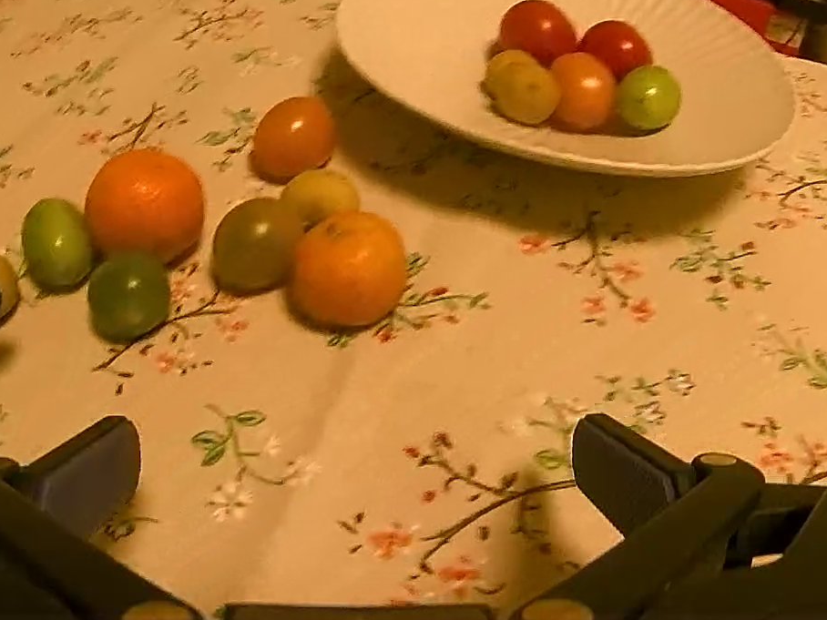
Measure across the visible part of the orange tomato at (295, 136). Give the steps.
Physical span ≈ 3.5 cm
Edge pixels: (251, 156), (333, 119)
Apparent span = √((333 − 251)² + (156 − 119)²) = 90 px
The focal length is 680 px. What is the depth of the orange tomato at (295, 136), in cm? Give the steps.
Distance from the camera = focal length × physical span / apparent span = 680 × 3.5 / 90 = 26.4 cm
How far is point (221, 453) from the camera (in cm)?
18.0
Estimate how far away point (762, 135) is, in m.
0.23
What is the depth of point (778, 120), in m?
0.23
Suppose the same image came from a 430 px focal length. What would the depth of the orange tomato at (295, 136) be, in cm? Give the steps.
Distance from the camera = focal length × physical span / apparent span = 430 × 3.5 / 90 = 16.7 cm
